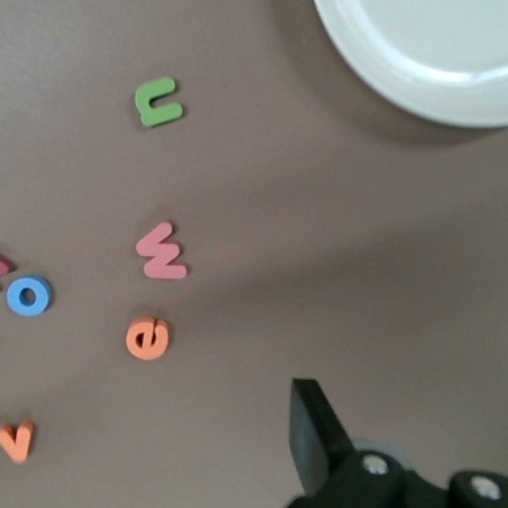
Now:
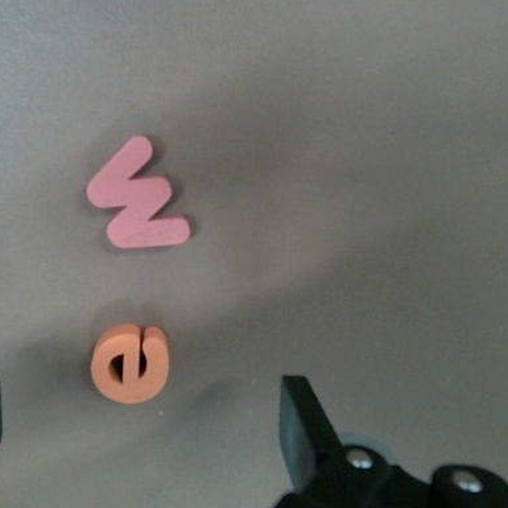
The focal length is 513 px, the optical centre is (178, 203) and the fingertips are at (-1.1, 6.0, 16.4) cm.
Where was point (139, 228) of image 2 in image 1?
[160, 268]
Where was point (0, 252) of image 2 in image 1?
[86, 271]
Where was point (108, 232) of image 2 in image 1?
[144, 269]
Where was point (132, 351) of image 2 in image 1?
[149, 331]
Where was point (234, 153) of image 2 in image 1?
[214, 234]
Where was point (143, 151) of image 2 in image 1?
[167, 229]
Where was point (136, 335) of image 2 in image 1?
[152, 323]
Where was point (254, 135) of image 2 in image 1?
[226, 225]
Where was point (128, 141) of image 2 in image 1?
[160, 223]
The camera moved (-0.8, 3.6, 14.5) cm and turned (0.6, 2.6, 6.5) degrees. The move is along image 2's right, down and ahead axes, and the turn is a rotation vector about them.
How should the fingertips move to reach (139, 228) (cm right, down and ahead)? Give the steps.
In image 1: (160, 268)
Lens distortion: small
Corrected for the turn = (160, 268) rotated by (-0.6, -2.6, -6.5) degrees = (144, 277)
Parallax in y = 277 − 228 = 49 px
Pixels from centre = 277 − 203 = 74 px
Depth = (focal length × move down − pixels from centre × move ahead) ÷ parallax = (513 × 3.6 − 74 × 14.5) ÷ 49 = (1846.8 − 1073) ÷ 49 = 773.8 ÷ 49 = 15.8 cm
Right of the camera = (x − centre x) × depth ÷ focal length = (139 − 178) × 15.8 ÷ 513 = -1.2 cm
Down from the camera = (y − centre y) × depth ÷ focal length = (228 − 203) × 15.8 ÷ 513 = 0.8 cm
Offset = (right, down, depth) − fingertips = (-1.2, 0.8, 15.8) − (-1.1, 6.0, 16.4) = (-0.1, -5.2, -0.6) cm
Would the fingertips close on that exact spot? no
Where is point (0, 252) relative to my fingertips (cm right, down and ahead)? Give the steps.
In image 1: (86, 271)
Lens distortion: small
Corrected for the turn = (86, 271) rotated by (-0.6, -2.6, -6.5) degrees = (70, 289)
Parallax in x = 70 − 0 = 70 px
Pixels from centre = 70 − 178 = -108 px
Depth = (focal length × move right − pixels from centre × move ahead) ÷ parallax = (513 × (-0.8) − (-108) × 14.5) ÷ 70 = (-410.4 − (-1566)) ÷ 70 = 1155.6 ÷ 70 = 16.5 cm
Right of the camera = (x − centre x) × depth ÷ focal length = (0 − 178) × 16.5 ÷ 513 = -5.7 cm
Down from the camera = (y − centre y) × depth ÷ focal length = (252 − 203) × 16.5 ÷ 513 = 1.6 cm
Offset = (right, down, depth) − fingertips = (-5.7, 1.6, 16.5) − (-1.1, 6.0, 16.4) = (-4.6, -4.4, 0.1) cm
Would the fingertips close on that exact spot? no
